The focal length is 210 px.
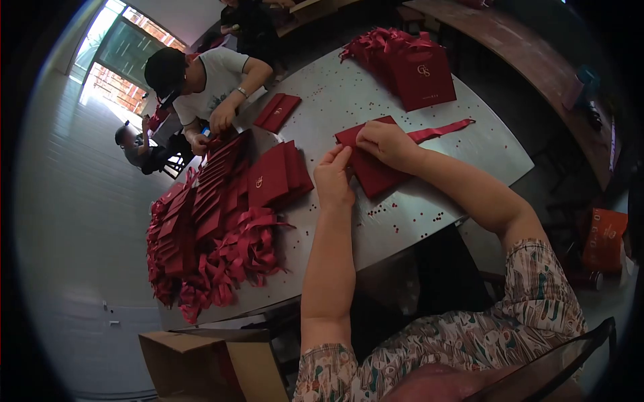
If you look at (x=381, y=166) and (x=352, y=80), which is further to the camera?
(x=352, y=80)

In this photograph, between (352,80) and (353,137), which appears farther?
(352,80)

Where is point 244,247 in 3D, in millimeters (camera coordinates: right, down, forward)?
(-196, 78, 437)

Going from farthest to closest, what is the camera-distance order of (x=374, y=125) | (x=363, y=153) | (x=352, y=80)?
(x=352, y=80), (x=363, y=153), (x=374, y=125)

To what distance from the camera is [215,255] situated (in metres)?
0.49

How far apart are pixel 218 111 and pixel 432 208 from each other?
68.7 centimetres

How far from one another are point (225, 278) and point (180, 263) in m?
0.15

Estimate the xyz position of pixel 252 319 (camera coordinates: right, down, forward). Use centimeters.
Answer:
(-56.5, 77.4, 128.6)

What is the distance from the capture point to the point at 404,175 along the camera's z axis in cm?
39.1

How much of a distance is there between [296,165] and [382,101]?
0.888 feet

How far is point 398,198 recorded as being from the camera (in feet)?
1.28

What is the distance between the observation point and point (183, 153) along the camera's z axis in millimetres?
1808

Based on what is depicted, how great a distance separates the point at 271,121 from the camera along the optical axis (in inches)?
23.14

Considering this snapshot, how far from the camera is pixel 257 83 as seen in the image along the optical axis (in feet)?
1.96

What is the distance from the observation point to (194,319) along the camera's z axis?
53.6 cm

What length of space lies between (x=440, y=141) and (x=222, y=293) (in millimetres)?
661

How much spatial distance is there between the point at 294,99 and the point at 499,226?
619mm

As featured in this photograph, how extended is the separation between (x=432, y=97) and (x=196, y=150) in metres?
0.79

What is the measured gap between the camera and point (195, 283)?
1.677 feet

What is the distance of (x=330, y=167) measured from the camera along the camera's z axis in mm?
347

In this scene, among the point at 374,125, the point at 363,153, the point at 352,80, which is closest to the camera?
the point at 374,125

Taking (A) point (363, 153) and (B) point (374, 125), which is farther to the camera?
(A) point (363, 153)

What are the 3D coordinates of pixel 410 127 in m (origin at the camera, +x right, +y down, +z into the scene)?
(0.179, -0.189, 0.404)
